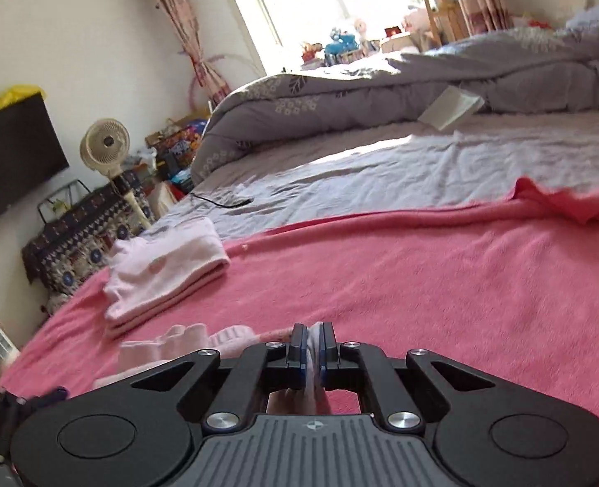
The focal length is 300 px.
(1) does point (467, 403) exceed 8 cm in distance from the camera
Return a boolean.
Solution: false
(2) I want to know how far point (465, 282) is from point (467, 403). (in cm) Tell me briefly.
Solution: About 19.0 cm apart.
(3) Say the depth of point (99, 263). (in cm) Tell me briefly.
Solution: Approximately 129.0 cm.
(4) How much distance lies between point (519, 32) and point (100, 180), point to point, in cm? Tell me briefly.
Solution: Approximately 211.3 cm.
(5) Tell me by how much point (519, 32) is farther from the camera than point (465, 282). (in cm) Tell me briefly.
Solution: Roughly 32.3 cm farther from the camera.
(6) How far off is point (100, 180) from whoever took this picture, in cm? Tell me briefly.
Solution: Roughly 159.3 cm.
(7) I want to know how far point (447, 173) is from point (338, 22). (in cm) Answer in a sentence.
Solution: It's about 277.3 cm.
